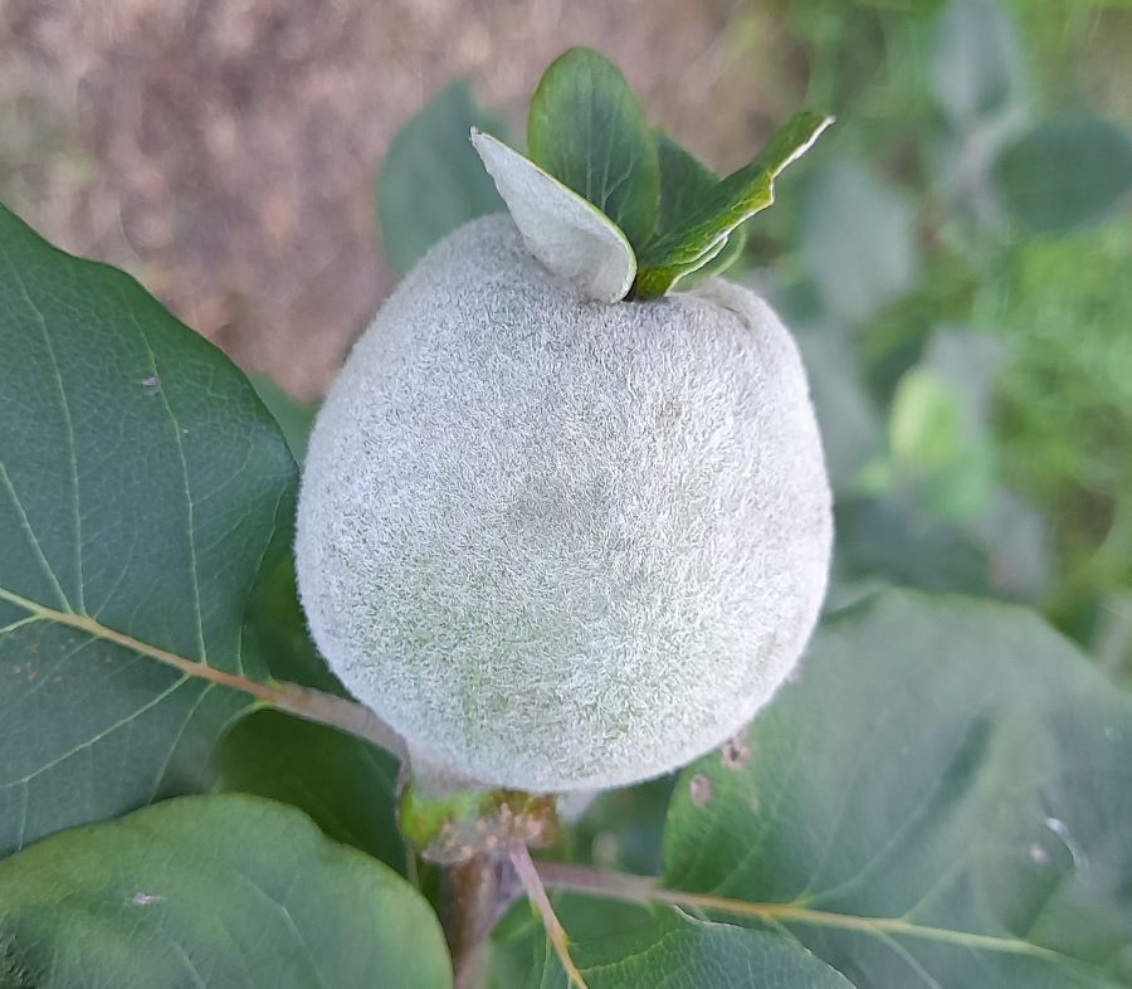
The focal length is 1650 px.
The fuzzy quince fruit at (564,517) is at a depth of 134 mm.
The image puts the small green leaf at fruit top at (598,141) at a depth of 144 mm.
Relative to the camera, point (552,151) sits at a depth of 142 mm.
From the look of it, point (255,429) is 163 mm from the camera.
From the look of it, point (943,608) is 186 mm from the camera.
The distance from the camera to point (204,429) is 162 mm.
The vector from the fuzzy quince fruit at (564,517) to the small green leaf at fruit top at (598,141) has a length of 34 mm.
